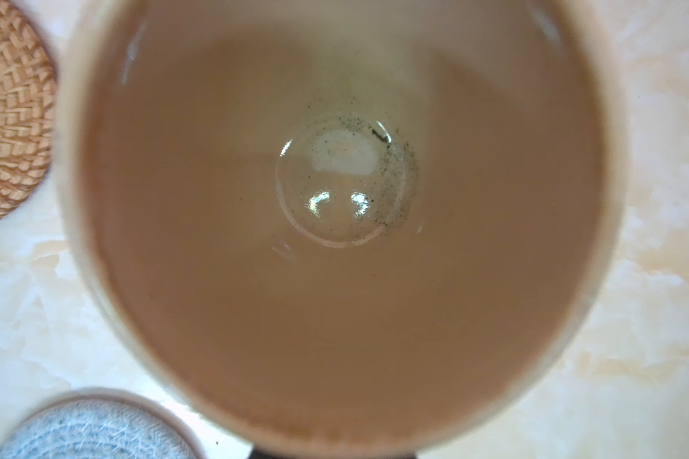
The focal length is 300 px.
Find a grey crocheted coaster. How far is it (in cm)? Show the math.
Location: (92, 442)
Edges: (4, 442), (185, 442)
Size in pixels = 185 - 4 = 181 px
Physical size ≈ 8.2 cm
Distance from the camera = focal length · physical size / size in pixels = 300 · 8.2 / 181 = 13.6 cm
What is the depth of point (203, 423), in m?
0.146
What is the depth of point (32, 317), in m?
0.140
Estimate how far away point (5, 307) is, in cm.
14.0
